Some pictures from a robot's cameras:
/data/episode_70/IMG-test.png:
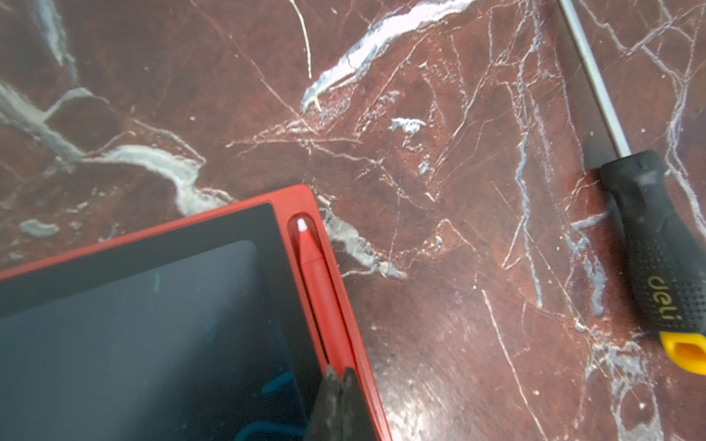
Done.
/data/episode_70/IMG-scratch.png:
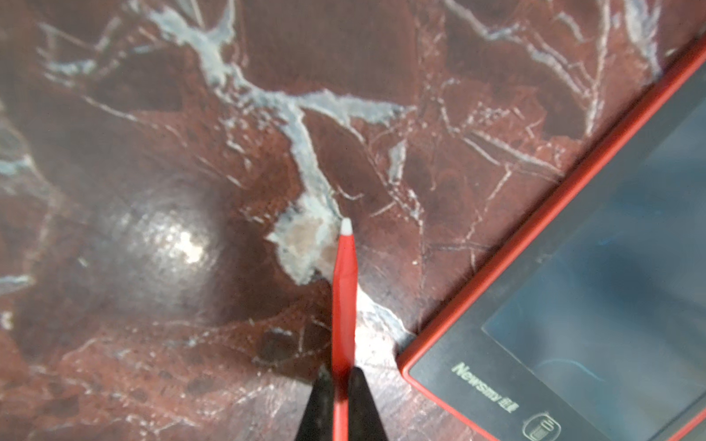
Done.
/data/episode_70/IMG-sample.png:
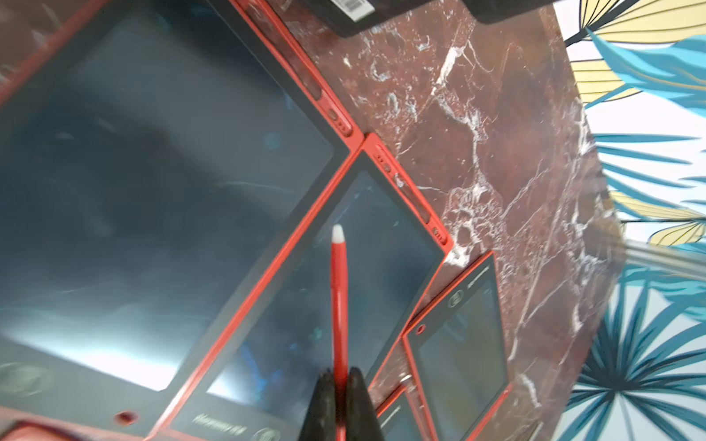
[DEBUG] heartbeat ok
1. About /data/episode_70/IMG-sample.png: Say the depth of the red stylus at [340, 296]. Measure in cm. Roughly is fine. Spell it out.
Eight centimetres
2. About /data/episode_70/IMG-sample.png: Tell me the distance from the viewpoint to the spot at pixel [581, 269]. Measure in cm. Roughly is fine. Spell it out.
Fifty-two centimetres
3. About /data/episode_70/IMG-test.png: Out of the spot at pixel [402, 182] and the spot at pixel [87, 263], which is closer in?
The spot at pixel [87, 263]
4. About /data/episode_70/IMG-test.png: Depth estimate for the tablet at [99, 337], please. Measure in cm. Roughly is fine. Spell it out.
Nine centimetres
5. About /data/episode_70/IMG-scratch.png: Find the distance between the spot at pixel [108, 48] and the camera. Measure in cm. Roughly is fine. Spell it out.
Six centimetres
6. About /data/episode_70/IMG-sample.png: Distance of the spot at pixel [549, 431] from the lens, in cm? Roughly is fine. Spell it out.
Fifty-seven centimetres
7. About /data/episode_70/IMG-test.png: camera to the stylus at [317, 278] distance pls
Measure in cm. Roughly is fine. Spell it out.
Ten centimetres
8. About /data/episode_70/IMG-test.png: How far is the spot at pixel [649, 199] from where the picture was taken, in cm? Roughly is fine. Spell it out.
Thirteen centimetres
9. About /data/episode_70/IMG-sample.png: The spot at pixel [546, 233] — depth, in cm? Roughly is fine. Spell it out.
Forty-two centimetres
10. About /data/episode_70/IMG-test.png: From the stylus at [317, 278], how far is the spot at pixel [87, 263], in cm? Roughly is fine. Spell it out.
Seven centimetres
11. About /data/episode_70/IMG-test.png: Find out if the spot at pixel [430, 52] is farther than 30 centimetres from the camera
Nope
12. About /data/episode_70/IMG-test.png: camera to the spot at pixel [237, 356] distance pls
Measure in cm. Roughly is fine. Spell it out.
Ten centimetres
